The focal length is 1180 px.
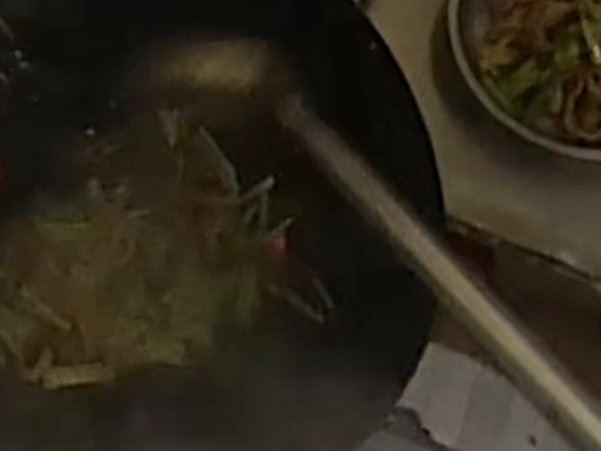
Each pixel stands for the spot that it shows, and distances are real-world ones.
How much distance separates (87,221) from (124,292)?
47 mm

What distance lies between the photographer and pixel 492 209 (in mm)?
837

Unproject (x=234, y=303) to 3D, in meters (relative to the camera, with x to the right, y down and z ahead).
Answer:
(-0.041, 0.047, 0.720)

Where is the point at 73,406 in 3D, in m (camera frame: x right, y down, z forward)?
(-0.130, 0.104, 0.676)

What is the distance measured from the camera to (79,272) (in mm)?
684

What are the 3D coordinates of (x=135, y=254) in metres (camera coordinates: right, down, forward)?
(-0.099, 0.017, 0.702)

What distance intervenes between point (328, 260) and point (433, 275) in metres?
0.153

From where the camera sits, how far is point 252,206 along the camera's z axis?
29.38 inches

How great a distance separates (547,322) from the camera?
4.543 feet

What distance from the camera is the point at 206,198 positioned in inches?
29.45

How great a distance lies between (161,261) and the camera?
2.327 feet

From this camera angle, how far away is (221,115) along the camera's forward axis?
0.758 m

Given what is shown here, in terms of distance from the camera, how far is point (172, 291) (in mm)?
706

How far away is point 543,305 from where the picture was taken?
1.383m

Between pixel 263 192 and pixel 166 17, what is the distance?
129mm
